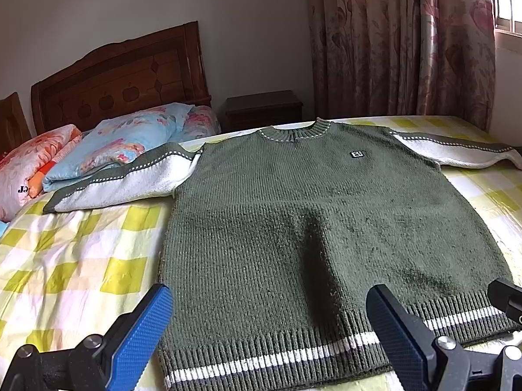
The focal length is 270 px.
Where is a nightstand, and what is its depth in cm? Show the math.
Location: (278, 107)
Opposite edges: (224, 115), (302, 104)
Span in pixels = √((302 − 224)² + (115 − 104)²) = 79 px
Physical span ≈ 49.1 cm
Distance = focal length × physical span / span in pixels = 270 × 49.1 / 79 = 167.8 cm
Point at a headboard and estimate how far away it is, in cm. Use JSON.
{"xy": [159, 68], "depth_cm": 153.2}
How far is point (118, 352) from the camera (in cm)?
6.3
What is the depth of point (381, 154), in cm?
40.6
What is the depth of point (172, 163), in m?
0.437
